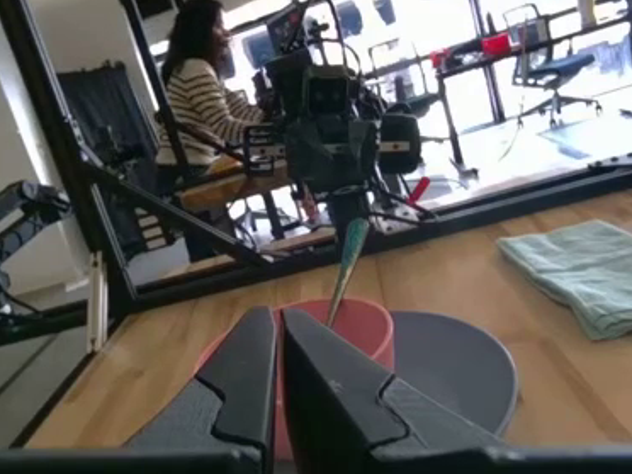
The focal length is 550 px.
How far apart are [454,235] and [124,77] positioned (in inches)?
180.42

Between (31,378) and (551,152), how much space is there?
11.330 ft

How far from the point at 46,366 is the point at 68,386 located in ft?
8.703

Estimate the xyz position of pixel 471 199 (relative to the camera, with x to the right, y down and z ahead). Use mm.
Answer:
(213, -53, 811)

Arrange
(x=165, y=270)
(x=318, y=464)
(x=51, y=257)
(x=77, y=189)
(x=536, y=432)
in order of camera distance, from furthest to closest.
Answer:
(x=51, y=257) > (x=165, y=270) > (x=77, y=189) > (x=536, y=432) > (x=318, y=464)

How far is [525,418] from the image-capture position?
386 mm

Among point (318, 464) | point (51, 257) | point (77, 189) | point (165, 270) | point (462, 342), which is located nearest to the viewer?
point (318, 464)

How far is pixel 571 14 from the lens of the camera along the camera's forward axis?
13.511ft

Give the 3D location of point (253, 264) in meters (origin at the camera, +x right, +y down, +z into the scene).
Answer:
(-0.091, 0.039, 0.785)

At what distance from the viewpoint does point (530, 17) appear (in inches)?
169.93

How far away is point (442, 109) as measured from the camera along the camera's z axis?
174.94 inches

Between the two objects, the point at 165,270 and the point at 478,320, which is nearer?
the point at 478,320

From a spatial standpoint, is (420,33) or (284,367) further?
(420,33)

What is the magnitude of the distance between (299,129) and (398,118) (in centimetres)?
10.9

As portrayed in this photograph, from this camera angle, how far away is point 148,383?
590mm

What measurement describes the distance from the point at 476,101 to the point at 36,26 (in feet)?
13.466

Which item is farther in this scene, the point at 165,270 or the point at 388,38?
the point at 388,38

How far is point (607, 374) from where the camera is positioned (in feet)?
1.342

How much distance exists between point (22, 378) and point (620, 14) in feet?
14.769

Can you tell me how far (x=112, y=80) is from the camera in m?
4.638

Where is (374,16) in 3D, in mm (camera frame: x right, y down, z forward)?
(467, -1829, 4671)

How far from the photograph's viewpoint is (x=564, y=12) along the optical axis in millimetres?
4112

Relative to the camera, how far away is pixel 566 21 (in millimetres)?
4134
